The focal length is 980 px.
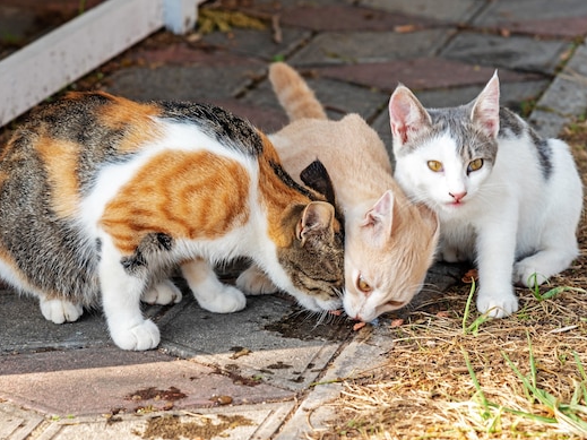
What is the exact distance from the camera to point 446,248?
13.5ft

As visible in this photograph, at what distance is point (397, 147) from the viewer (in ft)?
12.4

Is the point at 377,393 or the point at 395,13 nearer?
the point at 377,393

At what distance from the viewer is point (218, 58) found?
19.6 ft

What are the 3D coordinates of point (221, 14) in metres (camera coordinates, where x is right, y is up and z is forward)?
(-0.49, 1.38, 6.56)

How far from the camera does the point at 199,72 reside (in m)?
5.74

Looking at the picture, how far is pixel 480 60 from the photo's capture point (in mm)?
5996

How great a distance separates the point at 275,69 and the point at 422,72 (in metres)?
1.61

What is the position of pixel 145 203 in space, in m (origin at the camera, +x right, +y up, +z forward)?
(-0.51, 0.06, 3.34)

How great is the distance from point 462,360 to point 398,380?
26 cm

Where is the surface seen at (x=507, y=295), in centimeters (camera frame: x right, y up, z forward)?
(81, -29, 372)

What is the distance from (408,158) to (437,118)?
19 cm

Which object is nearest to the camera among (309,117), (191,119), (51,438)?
(51,438)

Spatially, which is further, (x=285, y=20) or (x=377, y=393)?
(x=285, y=20)

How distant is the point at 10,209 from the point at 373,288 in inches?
54.5

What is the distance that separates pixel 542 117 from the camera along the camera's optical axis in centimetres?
527

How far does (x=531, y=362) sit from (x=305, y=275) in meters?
0.83

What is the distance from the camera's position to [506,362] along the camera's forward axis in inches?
131

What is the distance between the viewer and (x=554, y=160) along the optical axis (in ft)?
13.3

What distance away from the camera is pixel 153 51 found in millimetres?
6051

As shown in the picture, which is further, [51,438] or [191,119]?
[191,119]

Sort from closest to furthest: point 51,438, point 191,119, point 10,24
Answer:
point 51,438, point 191,119, point 10,24

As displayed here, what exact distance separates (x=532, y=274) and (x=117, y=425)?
1790 mm
